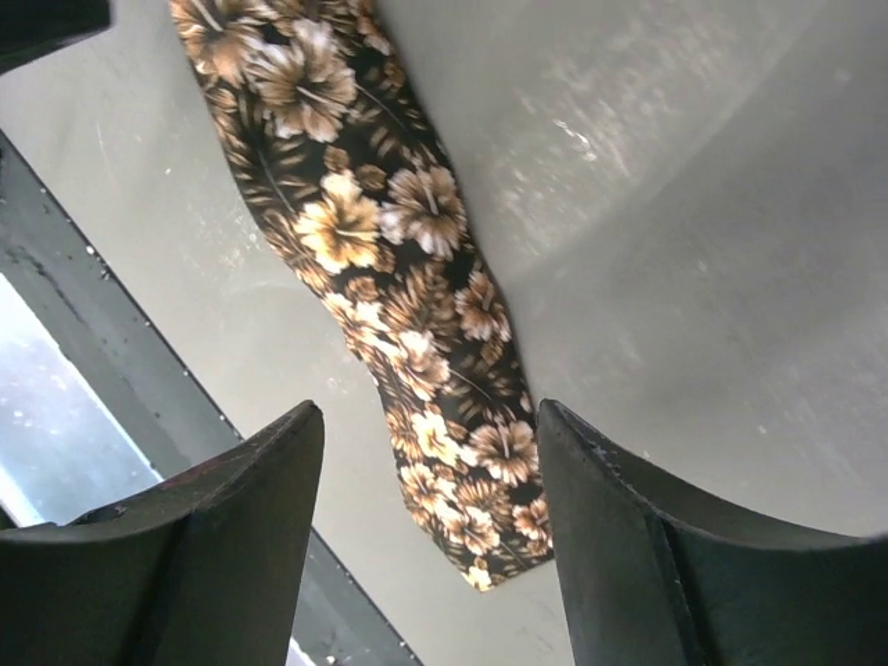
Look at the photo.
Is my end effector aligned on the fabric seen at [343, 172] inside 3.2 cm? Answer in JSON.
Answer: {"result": false}
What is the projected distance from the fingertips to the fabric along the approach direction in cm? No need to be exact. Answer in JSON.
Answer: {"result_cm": 6}
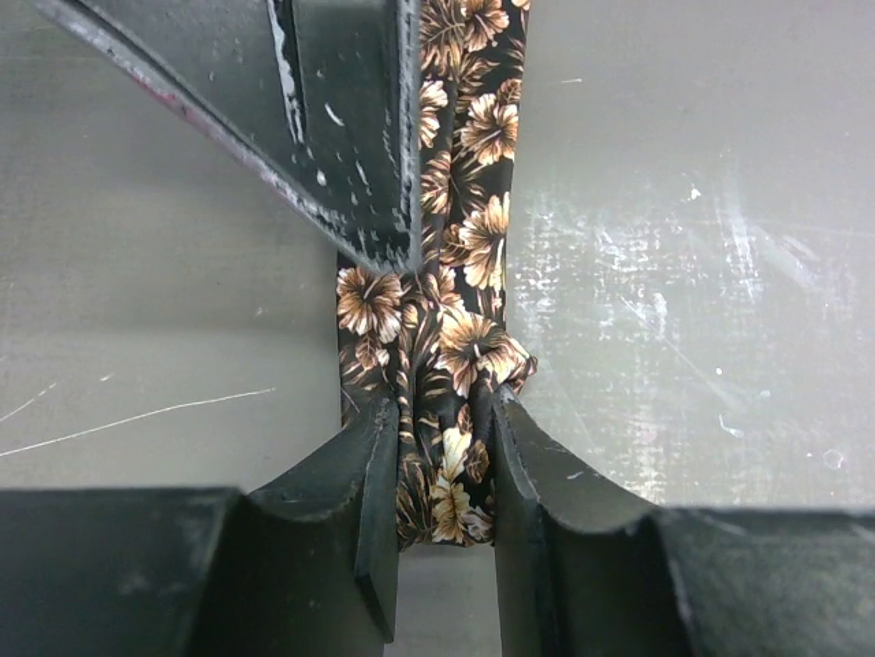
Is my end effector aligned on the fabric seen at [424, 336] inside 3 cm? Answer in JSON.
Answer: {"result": true}
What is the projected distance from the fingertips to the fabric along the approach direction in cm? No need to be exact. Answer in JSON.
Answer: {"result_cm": 1}
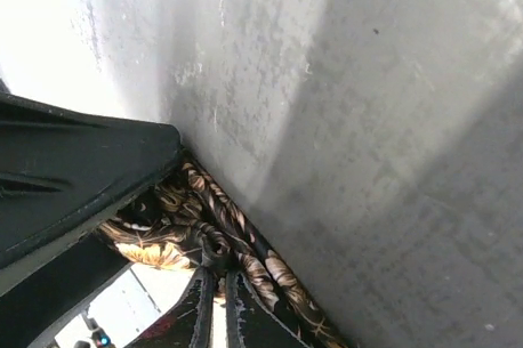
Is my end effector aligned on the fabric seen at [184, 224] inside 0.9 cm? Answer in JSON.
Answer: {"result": false}
